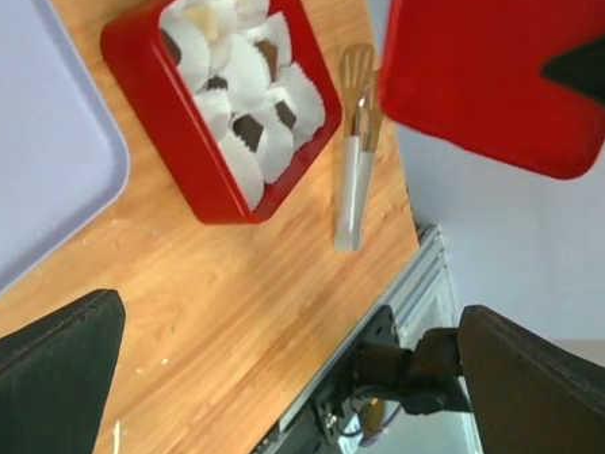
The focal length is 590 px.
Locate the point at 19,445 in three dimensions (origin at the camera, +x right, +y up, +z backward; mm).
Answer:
(-46, -35, -93)

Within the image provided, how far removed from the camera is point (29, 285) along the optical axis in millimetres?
371

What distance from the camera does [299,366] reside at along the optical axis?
2.019 ft

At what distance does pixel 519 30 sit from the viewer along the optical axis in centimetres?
42.3

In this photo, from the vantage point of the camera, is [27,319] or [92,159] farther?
[92,159]

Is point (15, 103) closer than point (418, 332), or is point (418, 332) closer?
point (15, 103)

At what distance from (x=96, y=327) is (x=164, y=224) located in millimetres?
346

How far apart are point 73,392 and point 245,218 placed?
1.174ft

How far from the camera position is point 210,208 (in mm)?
478

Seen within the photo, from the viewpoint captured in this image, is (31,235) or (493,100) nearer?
(31,235)

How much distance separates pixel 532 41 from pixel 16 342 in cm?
41.5

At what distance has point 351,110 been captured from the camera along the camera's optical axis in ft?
2.318

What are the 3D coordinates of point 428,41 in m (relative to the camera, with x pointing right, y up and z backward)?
(0.096, 0.142, -0.452)

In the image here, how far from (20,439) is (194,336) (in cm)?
40.5

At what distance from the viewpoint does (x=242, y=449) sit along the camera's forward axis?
0.538 metres

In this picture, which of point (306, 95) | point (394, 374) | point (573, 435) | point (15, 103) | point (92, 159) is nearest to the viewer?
point (573, 435)

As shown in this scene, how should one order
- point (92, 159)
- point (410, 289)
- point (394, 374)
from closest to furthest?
point (92, 159) → point (394, 374) → point (410, 289)

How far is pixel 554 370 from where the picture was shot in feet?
0.316

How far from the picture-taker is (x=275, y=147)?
55.5cm

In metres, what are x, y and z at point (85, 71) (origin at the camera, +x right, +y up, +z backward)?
(-0.146, 0.105, -0.391)

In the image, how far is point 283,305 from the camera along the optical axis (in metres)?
0.594

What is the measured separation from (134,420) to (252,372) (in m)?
0.139

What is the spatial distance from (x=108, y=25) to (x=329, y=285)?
14.47 inches
